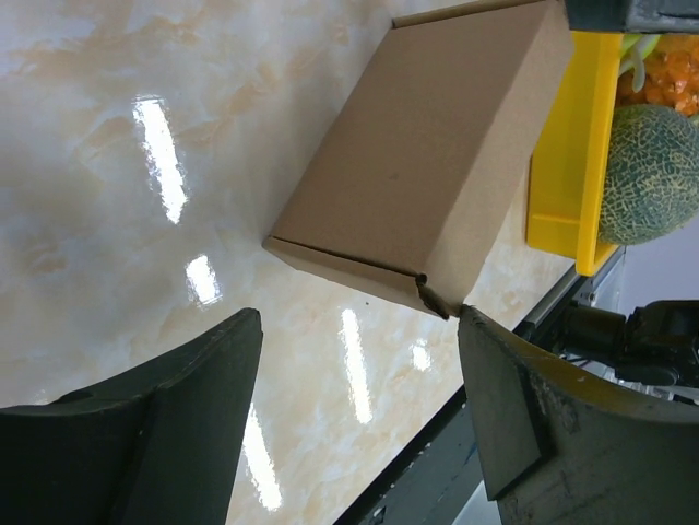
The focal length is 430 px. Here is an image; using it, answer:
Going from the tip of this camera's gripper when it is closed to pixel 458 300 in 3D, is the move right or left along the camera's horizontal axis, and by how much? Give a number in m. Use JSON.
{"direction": "right", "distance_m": 0.034}

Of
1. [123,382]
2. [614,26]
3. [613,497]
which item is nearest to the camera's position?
[613,497]

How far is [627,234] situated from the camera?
1.149 feet

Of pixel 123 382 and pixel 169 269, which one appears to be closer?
pixel 123 382

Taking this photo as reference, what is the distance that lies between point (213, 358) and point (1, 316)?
2.87 inches

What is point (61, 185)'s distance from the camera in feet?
0.416

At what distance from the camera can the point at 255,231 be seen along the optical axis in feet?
0.592

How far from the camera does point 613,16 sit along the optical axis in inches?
5.87

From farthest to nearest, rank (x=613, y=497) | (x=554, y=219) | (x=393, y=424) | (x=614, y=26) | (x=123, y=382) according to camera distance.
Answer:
(x=554, y=219)
(x=393, y=424)
(x=614, y=26)
(x=123, y=382)
(x=613, y=497)

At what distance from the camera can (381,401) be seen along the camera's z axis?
0.279 meters

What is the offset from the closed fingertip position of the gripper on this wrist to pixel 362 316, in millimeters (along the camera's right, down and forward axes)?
(3, 12, 97)

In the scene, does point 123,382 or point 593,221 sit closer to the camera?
point 123,382

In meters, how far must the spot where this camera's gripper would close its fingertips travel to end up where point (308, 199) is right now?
0.061

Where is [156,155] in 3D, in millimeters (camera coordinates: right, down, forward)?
(-68, -37, 145)

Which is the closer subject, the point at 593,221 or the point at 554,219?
the point at 593,221

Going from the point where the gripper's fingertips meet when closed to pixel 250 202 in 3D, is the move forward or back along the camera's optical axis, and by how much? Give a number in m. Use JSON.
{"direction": "forward", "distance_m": 0.027}

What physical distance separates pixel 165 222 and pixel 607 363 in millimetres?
497

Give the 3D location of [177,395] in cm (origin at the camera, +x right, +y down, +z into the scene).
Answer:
(-3.4, 2.6, 8.2)

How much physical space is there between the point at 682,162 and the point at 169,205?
0.356 m

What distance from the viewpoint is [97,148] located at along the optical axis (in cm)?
13.2

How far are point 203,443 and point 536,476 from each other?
7.1 cm

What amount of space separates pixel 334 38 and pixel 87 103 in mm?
109

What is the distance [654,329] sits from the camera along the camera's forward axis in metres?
0.436

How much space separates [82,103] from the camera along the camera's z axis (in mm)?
126

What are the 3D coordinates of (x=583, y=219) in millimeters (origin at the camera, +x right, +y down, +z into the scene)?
(185, -35, 343)

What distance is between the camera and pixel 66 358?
0.137m

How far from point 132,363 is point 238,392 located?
2.29 inches
